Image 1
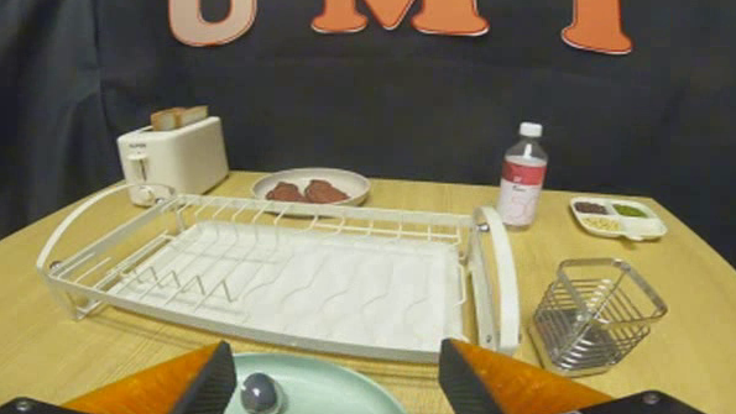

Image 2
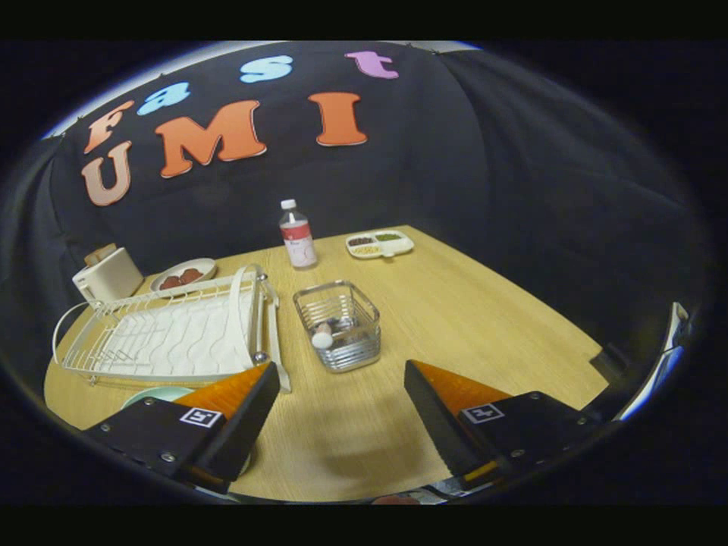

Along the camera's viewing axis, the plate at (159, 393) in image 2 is twenty centimetres out.
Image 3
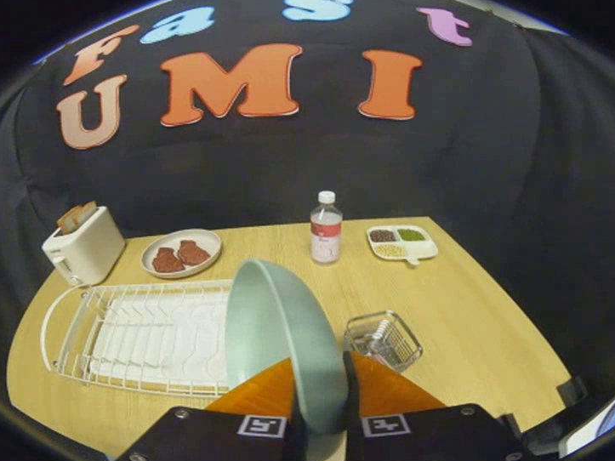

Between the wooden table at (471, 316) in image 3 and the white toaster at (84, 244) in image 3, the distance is eighty-one centimetres.
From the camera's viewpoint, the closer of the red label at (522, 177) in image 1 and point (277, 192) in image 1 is the red label at (522, 177) in image 1.
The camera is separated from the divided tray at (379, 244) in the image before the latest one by sixty centimetres.
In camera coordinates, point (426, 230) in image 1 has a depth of fifty-eight centimetres.
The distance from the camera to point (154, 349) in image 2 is twenty-nine centimetres.
